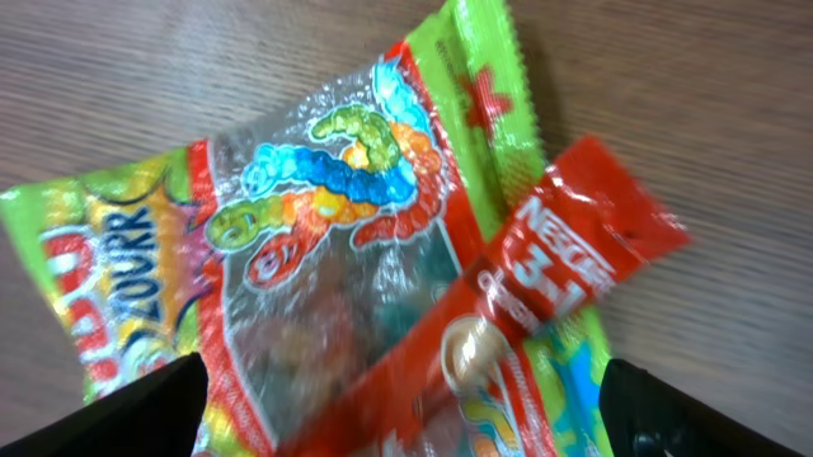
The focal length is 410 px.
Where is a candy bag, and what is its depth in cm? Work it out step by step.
Position in the image: (261, 249)
Edges: (77, 349), (540, 150)
Apparent size = sqrt((540 - 77)^2 + (349 - 150)^2) = 504 px
Actual size ≈ 14.7 cm
Distance = focal length * actual size / apparent size = 410 * 14.7 / 504 = 12.0 cm
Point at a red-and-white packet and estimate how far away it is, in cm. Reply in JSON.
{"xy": [588, 229], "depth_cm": 9.1}
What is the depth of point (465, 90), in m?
0.107
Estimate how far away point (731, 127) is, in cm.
11.9
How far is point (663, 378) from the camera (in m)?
0.127
